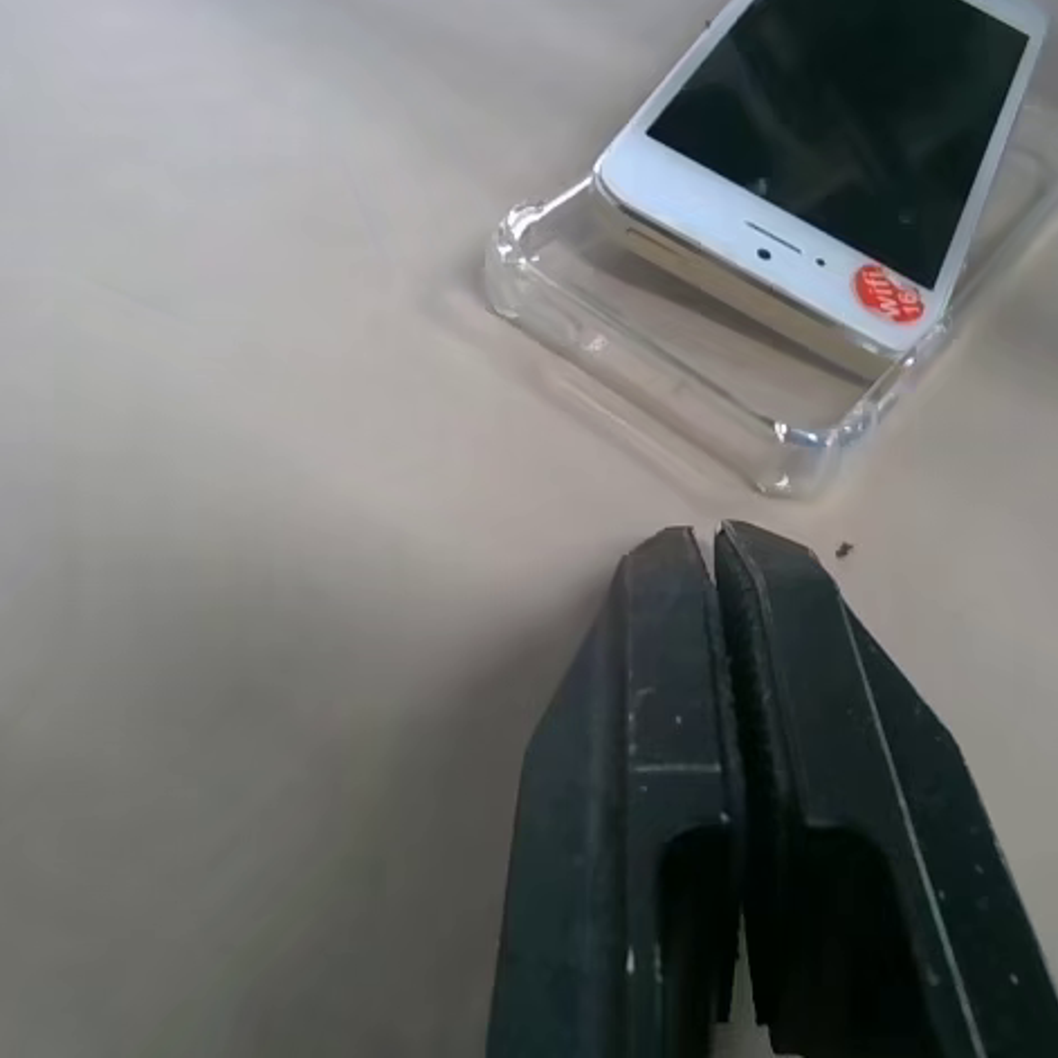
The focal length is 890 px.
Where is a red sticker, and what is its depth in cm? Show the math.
Pixel: (886, 295)
Opposite edges: (855, 274), (918, 317)
Apparent size = √((918 - 855)² + (317 - 274)²) = 76 px
Physical size ≈ 1.1 cm
Distance from the camera = focal length × physical size / apparent size = 890 × 1.1 / 76 = 12.9 cm
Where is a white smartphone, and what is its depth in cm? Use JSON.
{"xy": [776, 192], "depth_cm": 13.1}
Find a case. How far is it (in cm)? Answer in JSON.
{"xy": [710, 378], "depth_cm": 12.6}
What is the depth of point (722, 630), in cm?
7.4
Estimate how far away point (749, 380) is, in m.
0.127
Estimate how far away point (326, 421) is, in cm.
12.6
